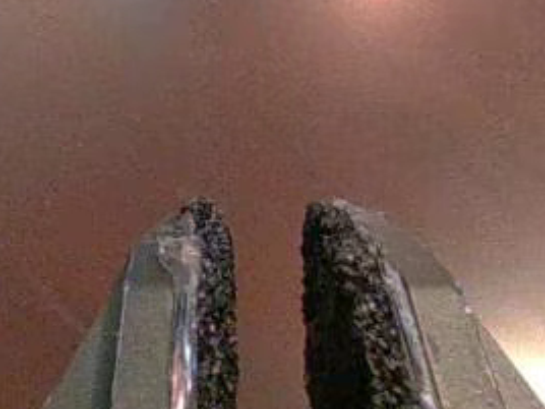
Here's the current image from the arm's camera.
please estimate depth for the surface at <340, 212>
10.1 centimeters
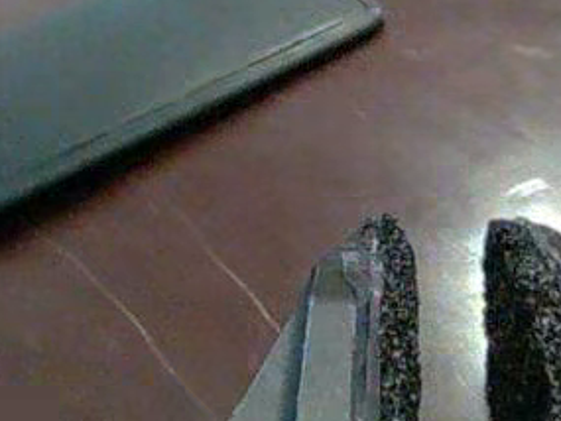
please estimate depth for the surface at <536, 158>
13.6 centimeters
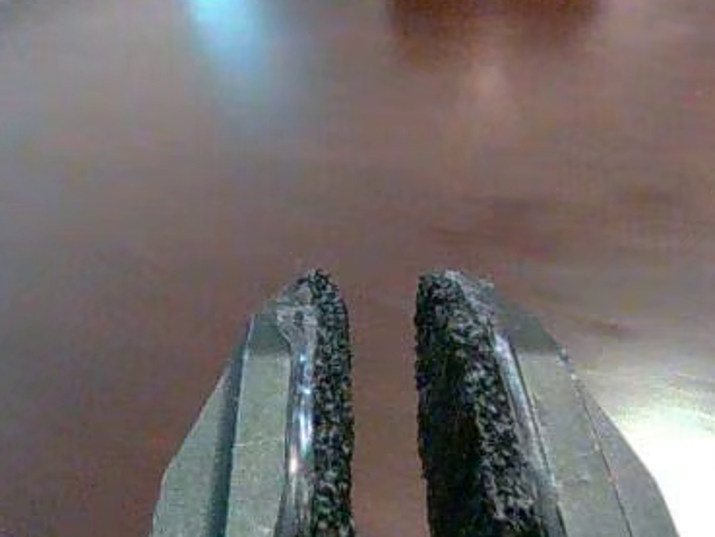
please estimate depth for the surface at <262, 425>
7.7 centimeters
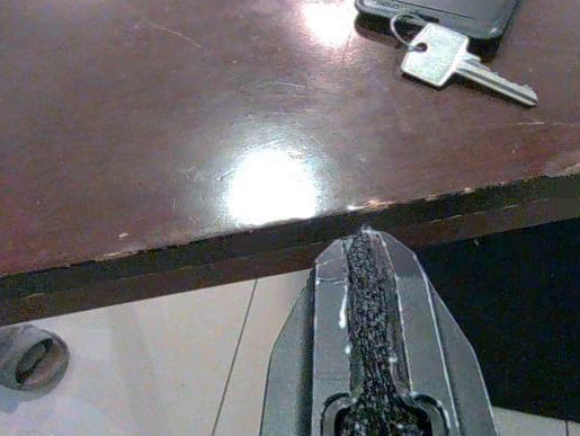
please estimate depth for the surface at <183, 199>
15.3 centimeters
